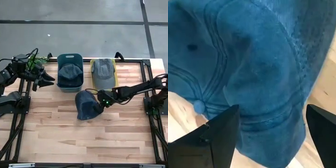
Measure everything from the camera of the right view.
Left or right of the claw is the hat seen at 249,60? left
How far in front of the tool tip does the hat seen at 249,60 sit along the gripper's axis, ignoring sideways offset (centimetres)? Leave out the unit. 1.1
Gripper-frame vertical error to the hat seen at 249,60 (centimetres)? 3.4 up
